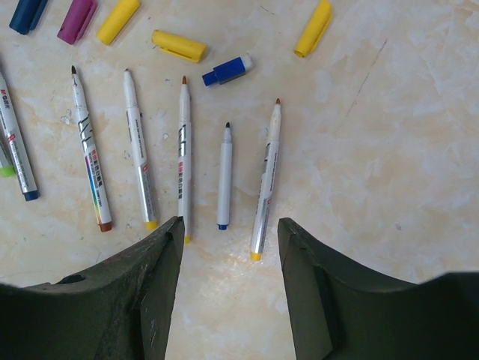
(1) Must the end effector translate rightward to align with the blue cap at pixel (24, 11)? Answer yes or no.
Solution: no
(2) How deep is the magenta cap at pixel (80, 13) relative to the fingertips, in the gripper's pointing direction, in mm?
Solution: Approx. 162 millimeters.
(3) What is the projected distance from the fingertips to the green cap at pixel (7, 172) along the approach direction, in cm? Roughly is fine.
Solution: 8 centimeters in the pointing direction.
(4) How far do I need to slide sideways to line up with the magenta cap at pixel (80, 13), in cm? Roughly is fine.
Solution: 12 centimeters to the left to line up with the magenta cap at pixel (80, 13).
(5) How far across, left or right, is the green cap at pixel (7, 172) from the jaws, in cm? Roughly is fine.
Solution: 19 centimeters to the left, roughly.
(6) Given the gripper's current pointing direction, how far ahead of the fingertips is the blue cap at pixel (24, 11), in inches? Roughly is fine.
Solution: Something like 6 inches.
